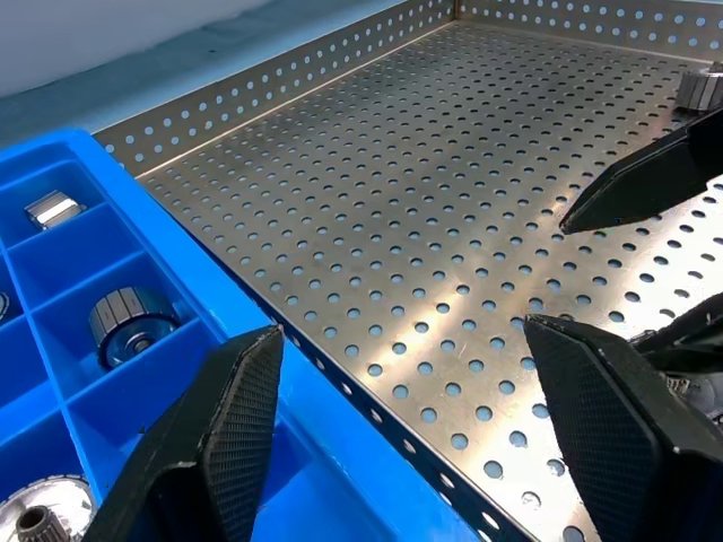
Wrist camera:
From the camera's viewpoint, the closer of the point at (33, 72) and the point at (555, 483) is the point at (555, 483).
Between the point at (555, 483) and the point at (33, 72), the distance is 59.8 centimetres.
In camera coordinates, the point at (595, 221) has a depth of 18.7 centimetres.
